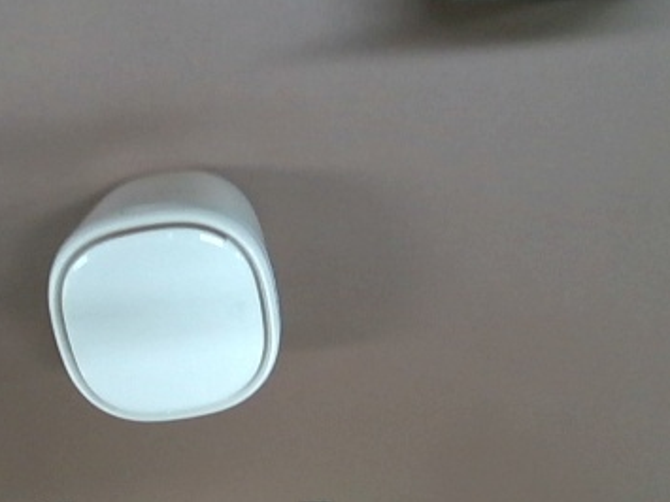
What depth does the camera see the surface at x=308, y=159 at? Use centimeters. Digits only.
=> 53
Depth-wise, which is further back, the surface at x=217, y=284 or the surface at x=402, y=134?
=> surface at x=402, y=134
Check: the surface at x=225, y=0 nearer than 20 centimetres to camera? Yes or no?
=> No
